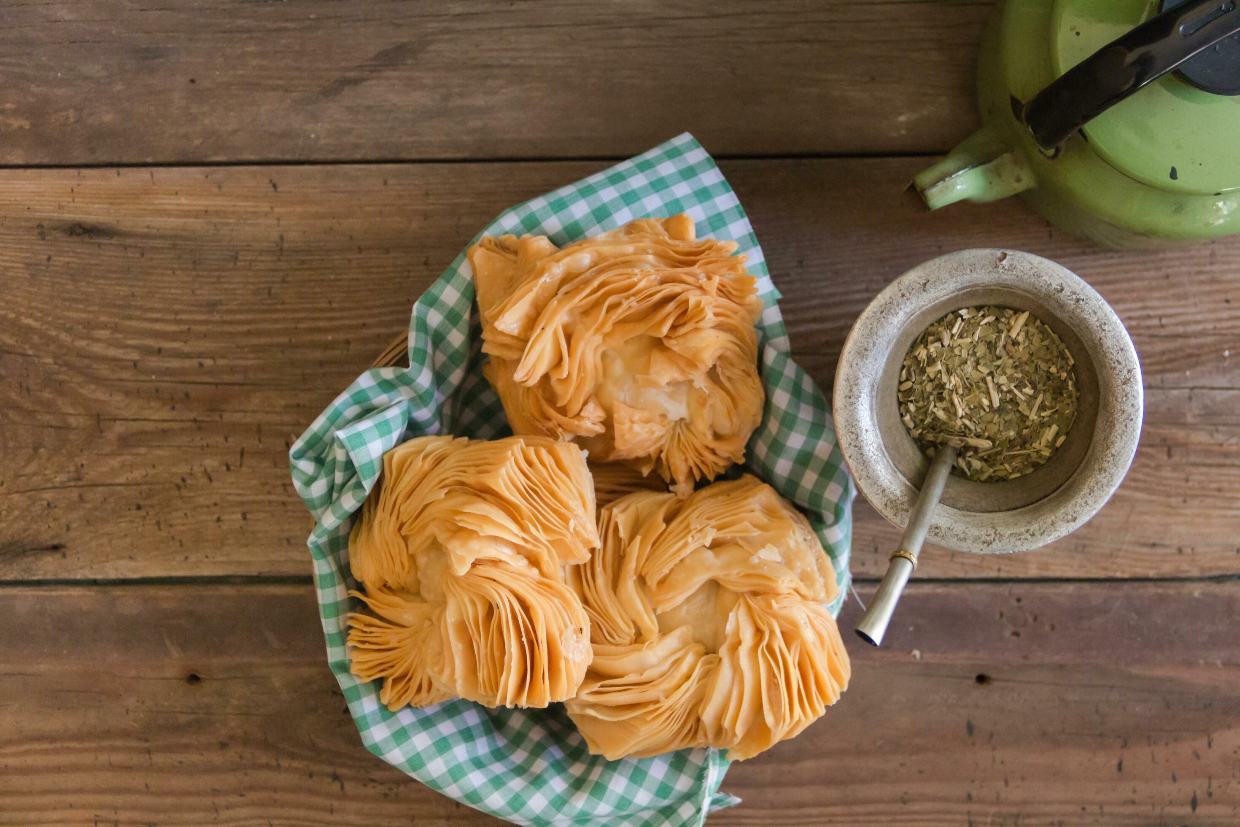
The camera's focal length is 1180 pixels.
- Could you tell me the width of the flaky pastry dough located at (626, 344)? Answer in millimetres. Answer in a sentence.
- The real width of the flaky pastry dough located at (626, 344) is roughly 77 mm.
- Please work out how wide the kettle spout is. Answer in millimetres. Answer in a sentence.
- The span of the kettle spout from edge to edge is 21 mm.
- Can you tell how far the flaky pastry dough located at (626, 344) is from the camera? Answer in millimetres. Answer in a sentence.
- Relative to the camera, the flaky pastry dough located at (626, 344) sits at a depth of 361 mm.
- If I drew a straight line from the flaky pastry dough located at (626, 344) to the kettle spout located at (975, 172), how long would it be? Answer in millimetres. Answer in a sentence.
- The segment joining the flaky pastry dough located at (626, 344) and the kettle spout located at (975, 172) has a length of 125 mm.
